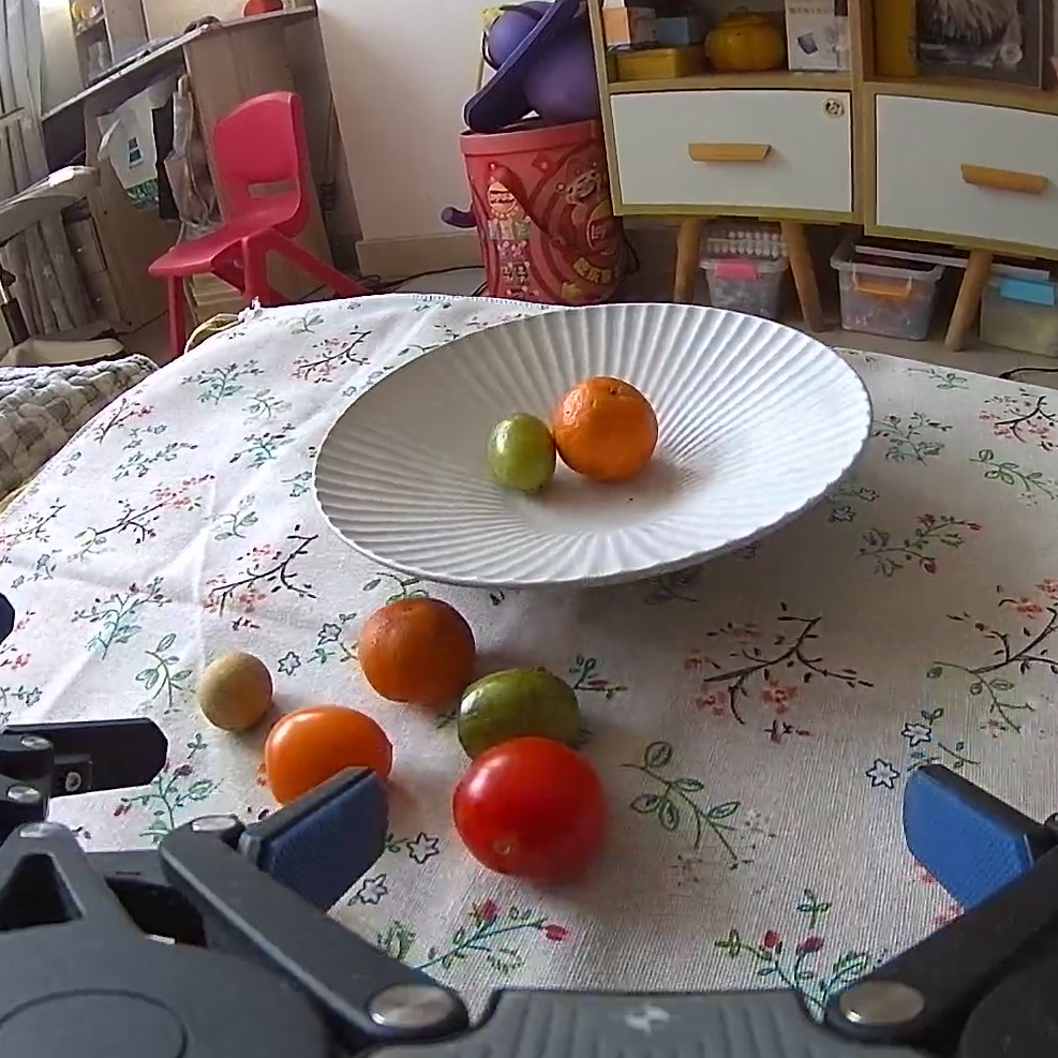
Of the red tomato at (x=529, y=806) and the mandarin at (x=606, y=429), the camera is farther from the mandarin.
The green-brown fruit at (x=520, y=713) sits 8 inches from the camera.
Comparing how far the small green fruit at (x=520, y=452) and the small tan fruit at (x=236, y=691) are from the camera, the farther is the small green fruit.
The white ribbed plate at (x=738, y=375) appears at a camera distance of 13 inches.
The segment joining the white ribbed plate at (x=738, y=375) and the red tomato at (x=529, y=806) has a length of 9 inches.
